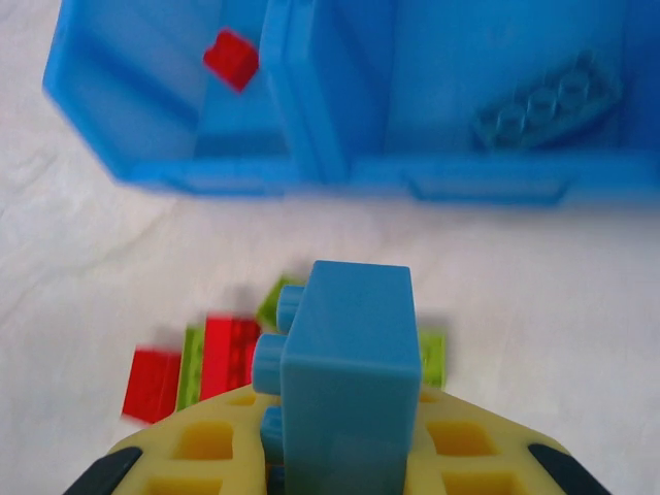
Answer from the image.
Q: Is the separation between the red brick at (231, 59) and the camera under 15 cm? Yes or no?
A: No
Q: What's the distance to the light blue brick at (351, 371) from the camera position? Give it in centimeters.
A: 5.5 cm or so.
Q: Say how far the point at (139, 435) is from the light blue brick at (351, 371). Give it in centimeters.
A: About 3.8 cm, straight-line.
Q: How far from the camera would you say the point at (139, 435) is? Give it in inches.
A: Close to 2.6 in.
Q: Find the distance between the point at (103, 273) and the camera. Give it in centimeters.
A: Maybe 33.4 cm.
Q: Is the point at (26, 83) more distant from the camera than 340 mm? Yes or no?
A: Yes
